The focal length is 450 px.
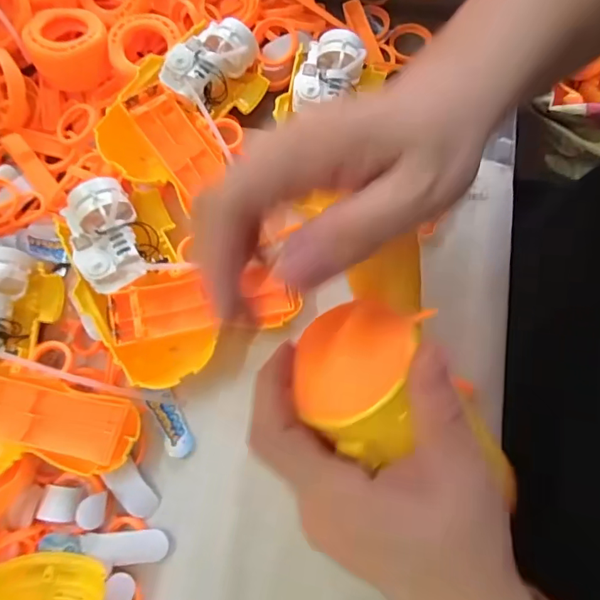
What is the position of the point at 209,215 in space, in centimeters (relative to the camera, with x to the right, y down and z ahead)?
(-2.7, -2.5, 12.8)

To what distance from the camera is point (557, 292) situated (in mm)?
321

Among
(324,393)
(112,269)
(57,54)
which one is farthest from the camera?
(57,54)

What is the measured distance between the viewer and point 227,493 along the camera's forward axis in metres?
0.29

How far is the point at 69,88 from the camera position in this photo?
0.32 meters

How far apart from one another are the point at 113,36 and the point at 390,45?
0.697 ft

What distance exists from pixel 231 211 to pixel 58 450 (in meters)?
0.21

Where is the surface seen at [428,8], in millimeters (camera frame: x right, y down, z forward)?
(104, -235, 337)

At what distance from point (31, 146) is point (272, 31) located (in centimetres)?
20.2

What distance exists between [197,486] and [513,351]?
0.757 feet

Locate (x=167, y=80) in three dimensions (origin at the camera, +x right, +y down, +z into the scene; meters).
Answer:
(-0.093, -0.154, 0.296)

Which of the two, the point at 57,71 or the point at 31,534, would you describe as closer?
the point at 31,534

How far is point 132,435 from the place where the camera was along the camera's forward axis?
274 millimetres

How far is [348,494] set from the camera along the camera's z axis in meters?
0.17

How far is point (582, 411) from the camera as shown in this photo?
30.2 cm

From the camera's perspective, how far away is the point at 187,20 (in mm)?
329

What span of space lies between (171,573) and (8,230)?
0.806ft

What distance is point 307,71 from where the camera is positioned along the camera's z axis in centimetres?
30.3

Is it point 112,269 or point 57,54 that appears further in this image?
point 57,54

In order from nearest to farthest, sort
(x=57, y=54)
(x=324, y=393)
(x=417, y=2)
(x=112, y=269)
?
(x=324, y=393)
(x=112, y=269)
(x=57, y=54)
(x=417, y=2)

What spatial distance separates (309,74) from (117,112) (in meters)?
0.14

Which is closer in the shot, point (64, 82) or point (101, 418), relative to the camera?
point (101, 418)

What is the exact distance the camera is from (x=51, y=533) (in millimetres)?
268
